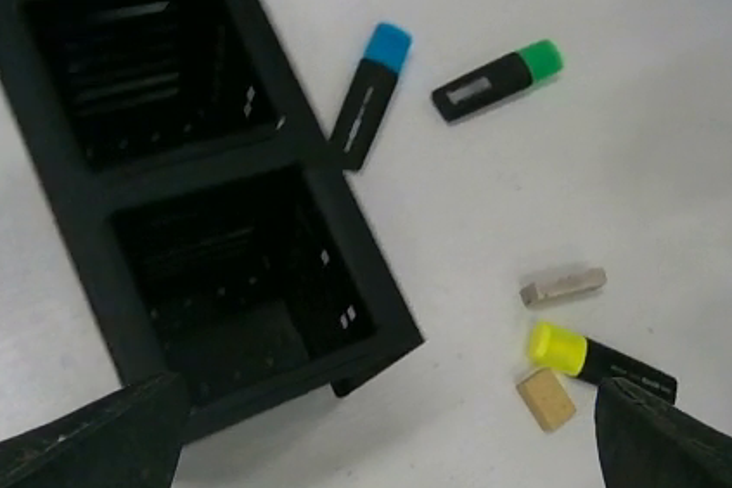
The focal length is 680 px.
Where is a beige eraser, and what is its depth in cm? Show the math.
Pixel: (544, 395)
Edge pixels: (532, 373), (562, 424)
Size in pixels = sqrt((562 - 532)**2 + (424 - 373)**2) = 59 px
Physical size ~ 3.5 cm
Depth = focal length * physical size / size in pixels = 680 * 3.5 / 59 = 40.3 cm
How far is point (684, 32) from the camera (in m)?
0.547
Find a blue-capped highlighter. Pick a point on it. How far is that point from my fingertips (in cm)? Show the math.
Where the fingertips would meet: pixel (386, 388), depth ~ 14.9 cm
Blue-capped highlighter: pixel (386, 54), depth ~ 42.9 cm
Ahead = object depth - fingertip depth = 42.9 - 14.9 = 28.0 cm
Right of the fingertips ~ -1.0 cm
Down from the fingertips ~ -18.0 cm
Distance = sqrt(ahead**2 + right**2 + down**2) = sqrt(28.0**2 + (-1.0)**2 + (-18.0)**2) = 33.3 cm
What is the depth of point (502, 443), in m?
0.398
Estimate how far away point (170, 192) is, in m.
0.243
